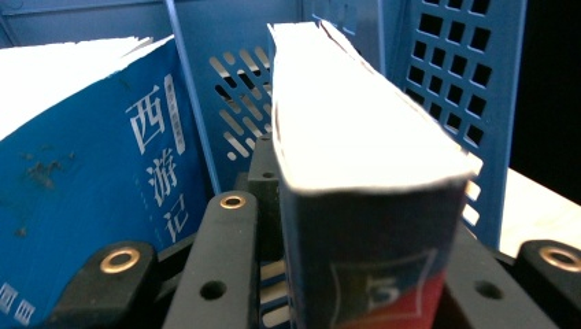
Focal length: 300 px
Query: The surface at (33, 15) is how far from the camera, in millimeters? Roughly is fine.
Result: 152 millimetres
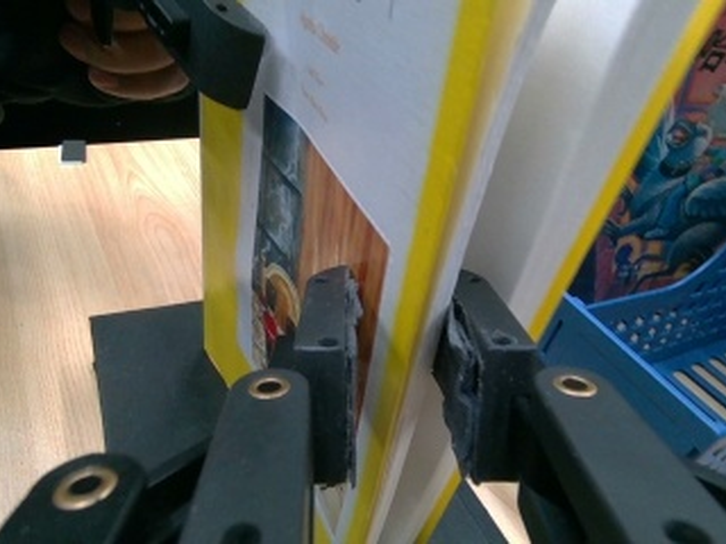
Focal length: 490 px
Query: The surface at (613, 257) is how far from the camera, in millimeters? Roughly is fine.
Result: 368 millimetres
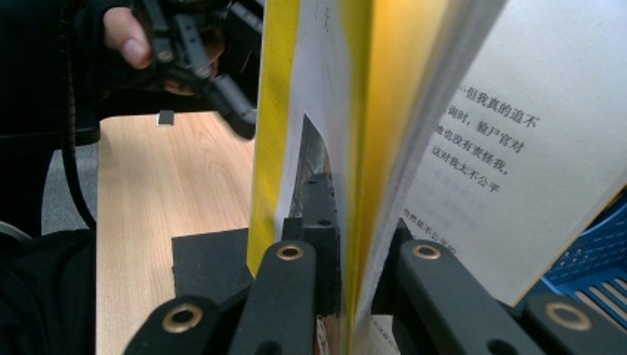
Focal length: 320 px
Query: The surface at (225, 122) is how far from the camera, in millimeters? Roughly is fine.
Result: 204 millimetres
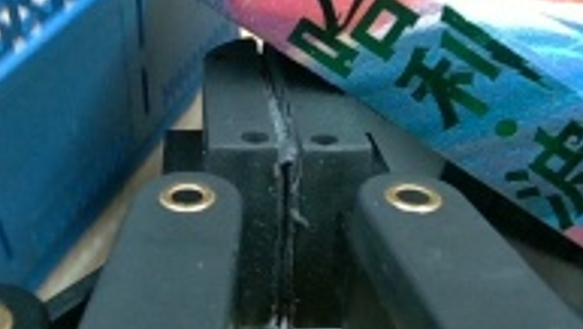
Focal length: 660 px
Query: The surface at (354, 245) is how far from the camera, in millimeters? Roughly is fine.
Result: 81 millimetres
